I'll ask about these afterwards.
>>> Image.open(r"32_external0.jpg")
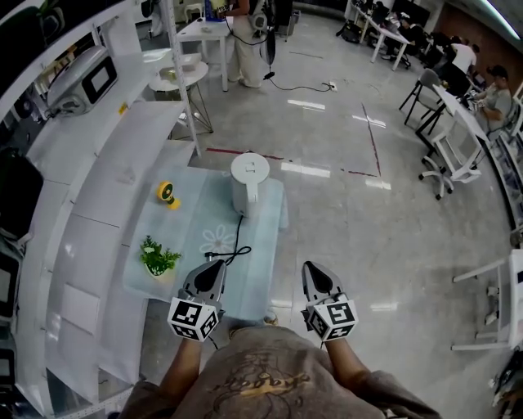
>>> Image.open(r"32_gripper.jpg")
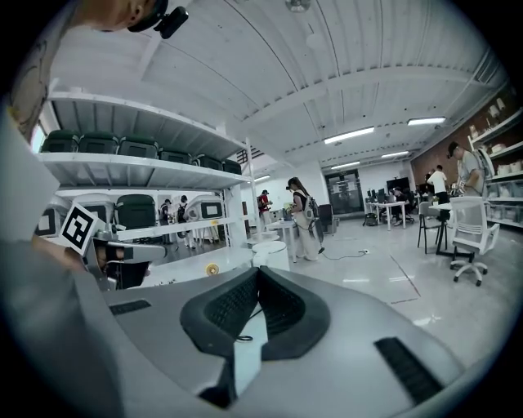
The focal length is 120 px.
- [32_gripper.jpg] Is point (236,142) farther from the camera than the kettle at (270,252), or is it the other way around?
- point (236,142)
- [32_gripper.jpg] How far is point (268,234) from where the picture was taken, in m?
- about 1.77 m
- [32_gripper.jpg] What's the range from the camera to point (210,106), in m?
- about 1.66 m
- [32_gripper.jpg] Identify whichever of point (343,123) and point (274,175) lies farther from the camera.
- point (274,175)
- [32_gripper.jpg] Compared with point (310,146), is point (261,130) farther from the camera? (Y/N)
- N
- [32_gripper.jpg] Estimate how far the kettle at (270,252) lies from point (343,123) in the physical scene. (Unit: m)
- about 3.61 m
